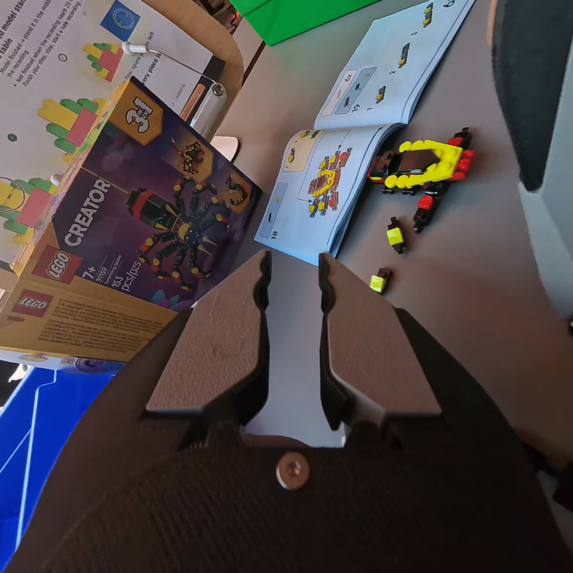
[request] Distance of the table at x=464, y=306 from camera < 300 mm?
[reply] yes
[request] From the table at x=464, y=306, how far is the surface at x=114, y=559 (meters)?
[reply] 0.160 m
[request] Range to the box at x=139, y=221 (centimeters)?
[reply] 21.5 cm
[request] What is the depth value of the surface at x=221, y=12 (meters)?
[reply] 2.982 m
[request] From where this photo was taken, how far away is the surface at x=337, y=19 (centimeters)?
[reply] 32.2 cm
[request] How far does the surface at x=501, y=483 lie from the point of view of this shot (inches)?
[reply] 2.0 in
